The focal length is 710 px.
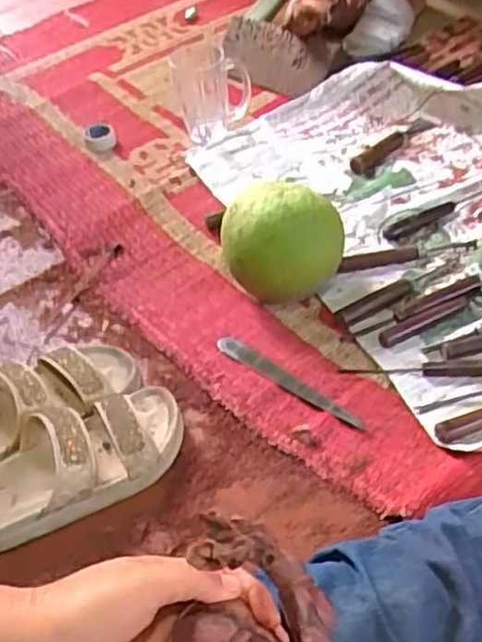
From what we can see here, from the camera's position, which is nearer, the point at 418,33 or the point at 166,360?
the point at 166,360

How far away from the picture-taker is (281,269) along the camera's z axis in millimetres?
778

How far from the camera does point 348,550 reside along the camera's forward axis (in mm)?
457

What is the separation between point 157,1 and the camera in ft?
4.93

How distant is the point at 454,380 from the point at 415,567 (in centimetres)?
32.3

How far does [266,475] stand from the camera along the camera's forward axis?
2.210ft

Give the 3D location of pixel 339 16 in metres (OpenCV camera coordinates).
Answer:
(0.157, -0.475, 1.157)

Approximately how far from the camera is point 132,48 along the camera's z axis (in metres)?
1.33

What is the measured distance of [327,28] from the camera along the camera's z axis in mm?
1165

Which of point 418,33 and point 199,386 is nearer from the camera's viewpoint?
point 199,386

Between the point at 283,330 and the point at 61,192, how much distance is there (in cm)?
39.9

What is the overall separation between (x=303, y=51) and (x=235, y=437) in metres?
0.69

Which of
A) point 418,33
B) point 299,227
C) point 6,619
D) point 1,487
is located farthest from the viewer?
point 418,33

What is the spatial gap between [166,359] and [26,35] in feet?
2.92

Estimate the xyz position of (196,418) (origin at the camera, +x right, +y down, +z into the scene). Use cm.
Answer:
(-4.6, 10.1, 73.9)

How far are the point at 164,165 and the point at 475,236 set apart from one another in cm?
44.8

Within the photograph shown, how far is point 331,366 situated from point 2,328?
1.269 ft

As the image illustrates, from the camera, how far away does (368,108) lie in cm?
107.9

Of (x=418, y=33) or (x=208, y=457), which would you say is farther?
(x=418, y=33)

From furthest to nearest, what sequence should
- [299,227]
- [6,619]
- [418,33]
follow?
[418,33] > [299,227] > [6,619]

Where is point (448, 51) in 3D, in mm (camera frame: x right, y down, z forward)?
(342, -441, 1196)

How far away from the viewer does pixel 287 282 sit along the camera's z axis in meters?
0.79

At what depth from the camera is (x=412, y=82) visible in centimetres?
106.4
